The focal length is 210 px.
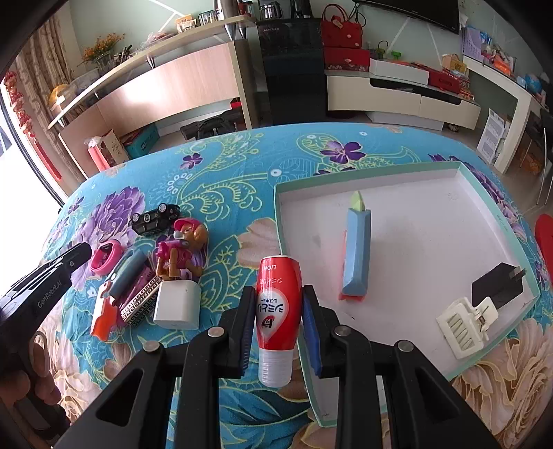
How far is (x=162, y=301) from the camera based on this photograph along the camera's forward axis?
171 mm

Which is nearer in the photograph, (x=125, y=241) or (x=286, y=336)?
(x=286, y=336)

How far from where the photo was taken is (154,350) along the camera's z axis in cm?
6.0

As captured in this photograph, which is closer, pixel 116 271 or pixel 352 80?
pixel 116 271

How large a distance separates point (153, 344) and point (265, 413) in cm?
12.3

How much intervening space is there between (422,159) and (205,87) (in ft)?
4.376

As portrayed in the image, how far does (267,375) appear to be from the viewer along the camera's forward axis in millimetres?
101

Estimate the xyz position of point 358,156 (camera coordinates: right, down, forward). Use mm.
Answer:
(121, -118, 279)

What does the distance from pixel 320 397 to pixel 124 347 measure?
0.204 meters

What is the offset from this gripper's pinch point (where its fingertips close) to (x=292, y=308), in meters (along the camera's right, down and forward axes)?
(0.008, 0.001, -0.023)

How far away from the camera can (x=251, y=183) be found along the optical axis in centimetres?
27.6

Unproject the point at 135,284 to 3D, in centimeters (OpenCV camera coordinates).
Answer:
(-16.2, 5.4, 20.2)

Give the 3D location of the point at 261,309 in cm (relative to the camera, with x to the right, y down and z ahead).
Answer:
(-0.7, 3.8, 10.8)

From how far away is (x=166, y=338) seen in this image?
0.172 m

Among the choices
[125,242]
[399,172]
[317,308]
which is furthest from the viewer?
[125,242]

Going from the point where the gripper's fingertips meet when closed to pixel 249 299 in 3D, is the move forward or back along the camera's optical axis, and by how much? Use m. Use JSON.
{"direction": "back", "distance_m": 0.027}

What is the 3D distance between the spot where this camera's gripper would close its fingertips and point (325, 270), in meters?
0.078

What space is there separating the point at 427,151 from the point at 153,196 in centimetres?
46.3

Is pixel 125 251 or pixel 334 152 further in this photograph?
pixel 334 152

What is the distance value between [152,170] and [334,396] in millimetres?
436

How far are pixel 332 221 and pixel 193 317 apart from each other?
6.68 inches

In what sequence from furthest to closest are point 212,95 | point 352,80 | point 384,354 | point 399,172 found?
1. point 212,95
2. point 352,80
3. point 399,172
4. point 384,354

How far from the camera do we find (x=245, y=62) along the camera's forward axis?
0.810 meters

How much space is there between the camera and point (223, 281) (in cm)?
20.4

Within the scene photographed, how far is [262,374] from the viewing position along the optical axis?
4.02 inches

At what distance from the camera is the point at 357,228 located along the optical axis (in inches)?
5.82

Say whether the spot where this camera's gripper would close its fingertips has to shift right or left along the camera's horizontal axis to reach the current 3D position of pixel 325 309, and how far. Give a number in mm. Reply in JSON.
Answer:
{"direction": "right", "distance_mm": 23}
